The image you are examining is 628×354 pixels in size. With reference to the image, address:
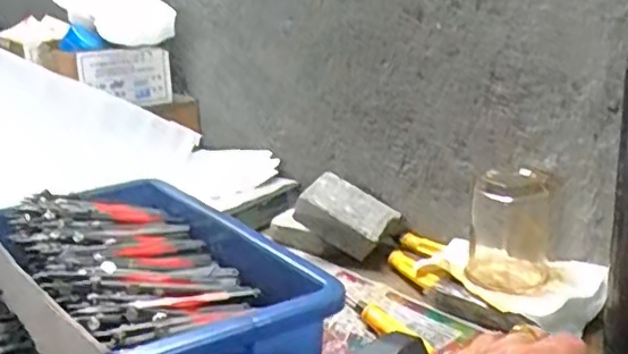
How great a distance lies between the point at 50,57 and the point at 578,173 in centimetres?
58.3

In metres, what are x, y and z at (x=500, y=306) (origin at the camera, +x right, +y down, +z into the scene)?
(0.127, 0.088, 0.455)

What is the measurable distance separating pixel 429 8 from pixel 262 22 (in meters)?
0.229

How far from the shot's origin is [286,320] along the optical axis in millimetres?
361

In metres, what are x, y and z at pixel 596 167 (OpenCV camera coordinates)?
(0.200, -0.007, 0.473)

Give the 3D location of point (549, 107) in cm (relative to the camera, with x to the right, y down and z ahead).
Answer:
(17.0, -5.0, 48.3)

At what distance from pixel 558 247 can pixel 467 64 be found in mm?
157

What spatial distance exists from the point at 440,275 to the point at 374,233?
0.079 meters

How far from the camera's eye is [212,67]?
2.555ft

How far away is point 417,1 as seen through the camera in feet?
1.788

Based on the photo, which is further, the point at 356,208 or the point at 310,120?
the point at 310,120

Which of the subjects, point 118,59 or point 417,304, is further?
point 118,59

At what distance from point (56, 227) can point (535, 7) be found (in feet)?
1.212

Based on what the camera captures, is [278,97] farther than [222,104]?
No

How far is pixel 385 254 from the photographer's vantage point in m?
0.572

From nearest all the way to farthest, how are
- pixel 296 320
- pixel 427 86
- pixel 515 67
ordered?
pixel 296 320, pixel 515 67, pixel 427 86

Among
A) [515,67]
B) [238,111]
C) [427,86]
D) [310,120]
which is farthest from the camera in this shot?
[238,111]

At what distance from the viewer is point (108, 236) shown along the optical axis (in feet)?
1.532

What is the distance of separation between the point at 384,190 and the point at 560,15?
227 millimetres

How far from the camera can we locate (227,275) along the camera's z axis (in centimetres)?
46.1

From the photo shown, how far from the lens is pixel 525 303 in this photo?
45.6 cm

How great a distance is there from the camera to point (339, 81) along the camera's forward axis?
636mm

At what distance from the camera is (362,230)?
56.7 cm
